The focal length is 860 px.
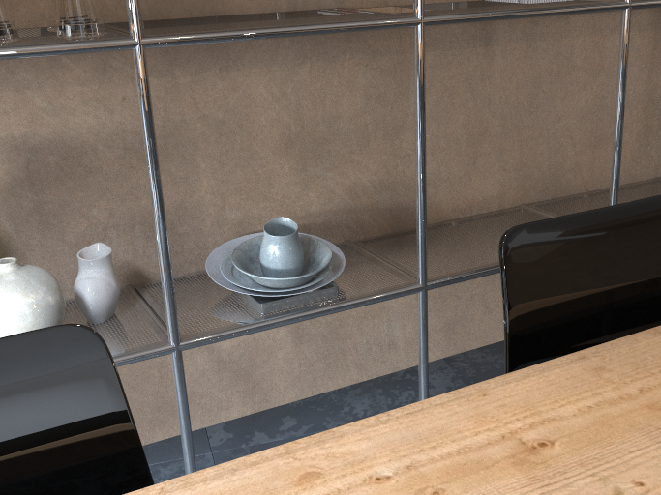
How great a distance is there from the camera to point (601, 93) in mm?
2465

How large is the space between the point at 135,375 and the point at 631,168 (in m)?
1.59

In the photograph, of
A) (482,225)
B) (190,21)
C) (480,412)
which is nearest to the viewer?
(480,412)

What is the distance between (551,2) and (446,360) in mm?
1022

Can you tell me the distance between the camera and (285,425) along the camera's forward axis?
217cm

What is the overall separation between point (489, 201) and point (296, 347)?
68cm

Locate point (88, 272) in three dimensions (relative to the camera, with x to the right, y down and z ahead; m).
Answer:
(-0.49, 0.05, 1.77)

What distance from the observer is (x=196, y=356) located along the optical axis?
2.12 m

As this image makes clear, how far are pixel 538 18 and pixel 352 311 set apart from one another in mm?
934

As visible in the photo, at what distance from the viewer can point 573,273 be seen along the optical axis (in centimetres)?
102

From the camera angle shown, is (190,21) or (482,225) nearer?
(190,21)

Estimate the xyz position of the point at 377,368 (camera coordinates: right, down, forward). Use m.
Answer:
(0.13, 0.34, 2.38)

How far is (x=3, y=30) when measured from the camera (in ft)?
4.79

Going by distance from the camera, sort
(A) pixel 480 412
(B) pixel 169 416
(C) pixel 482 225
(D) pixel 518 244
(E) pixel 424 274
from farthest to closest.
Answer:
(C) pixel 482 225, (B) pixel 169 416, (E) pixel 424 274, (D) pixel 518 244, (A) pixel 480 412

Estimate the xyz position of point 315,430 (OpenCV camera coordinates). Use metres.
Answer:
(-0.04, 0.46, 2.14)

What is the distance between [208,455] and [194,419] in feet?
0.44

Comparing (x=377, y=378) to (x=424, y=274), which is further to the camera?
(x=377, y=378)

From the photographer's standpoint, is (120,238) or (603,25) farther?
(603,25)

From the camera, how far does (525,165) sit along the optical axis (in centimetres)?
241

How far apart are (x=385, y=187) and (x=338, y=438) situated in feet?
4.95

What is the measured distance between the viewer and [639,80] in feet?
8.26

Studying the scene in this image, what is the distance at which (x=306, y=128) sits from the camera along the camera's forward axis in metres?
2.08

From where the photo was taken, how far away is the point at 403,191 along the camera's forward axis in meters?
2.26
